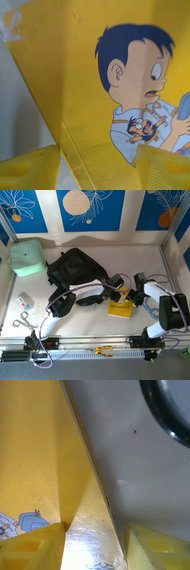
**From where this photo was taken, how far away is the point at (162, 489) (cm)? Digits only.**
7.7

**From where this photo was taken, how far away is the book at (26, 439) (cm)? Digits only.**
6.8

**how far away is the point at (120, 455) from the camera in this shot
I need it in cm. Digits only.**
7.3

